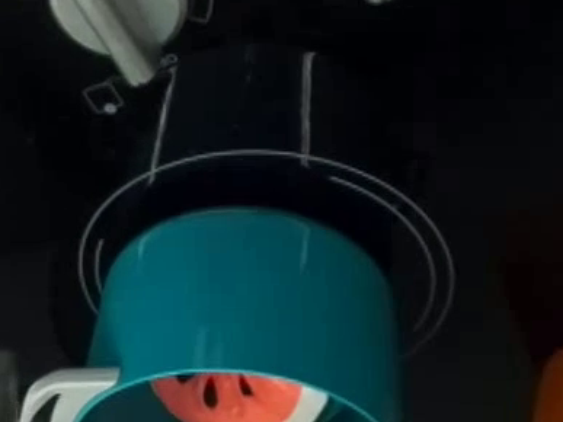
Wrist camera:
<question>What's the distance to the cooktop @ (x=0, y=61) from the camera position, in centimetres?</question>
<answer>34.5 cm</answer>
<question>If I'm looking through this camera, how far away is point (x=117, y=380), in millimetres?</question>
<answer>324 mm</answer>
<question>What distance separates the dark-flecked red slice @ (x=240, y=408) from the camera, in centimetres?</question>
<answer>39.0 cm</answer>
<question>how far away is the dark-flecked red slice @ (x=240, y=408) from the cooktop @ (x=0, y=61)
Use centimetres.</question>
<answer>15.1 cm</answer>
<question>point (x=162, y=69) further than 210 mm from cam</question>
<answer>yes</answer>
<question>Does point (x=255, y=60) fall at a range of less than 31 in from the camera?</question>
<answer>yes</answer>
